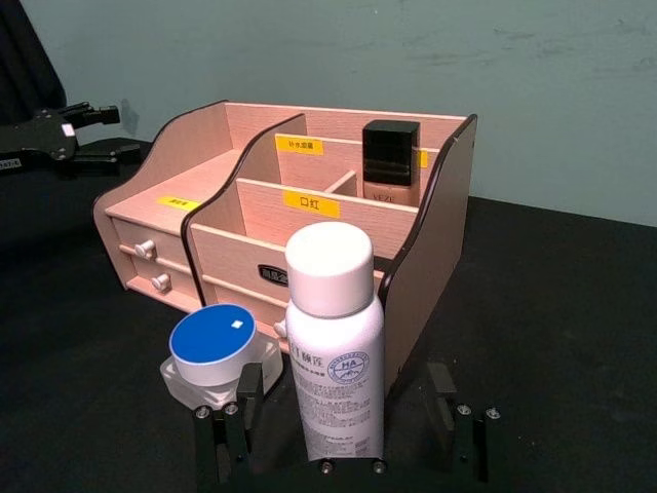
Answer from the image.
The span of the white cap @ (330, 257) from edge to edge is 33 millimeters.
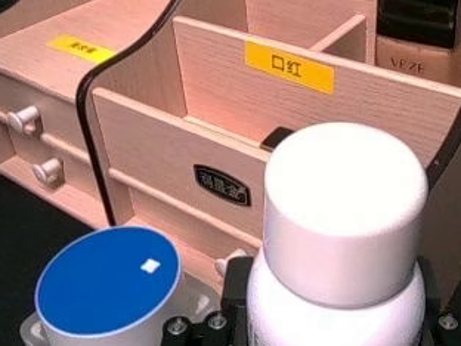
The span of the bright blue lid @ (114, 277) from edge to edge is 52 millimeters.
